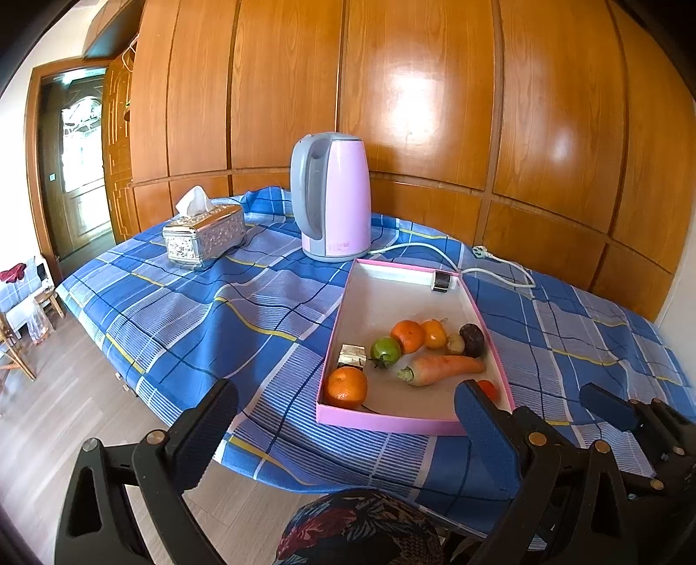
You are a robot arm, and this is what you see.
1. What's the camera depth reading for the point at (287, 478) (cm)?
17.0 centimetres
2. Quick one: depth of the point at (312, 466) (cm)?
19.8 centimetres
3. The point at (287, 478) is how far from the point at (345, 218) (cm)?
41.9 centimetres
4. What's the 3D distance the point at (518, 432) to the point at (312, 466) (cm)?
18.4 centimetres
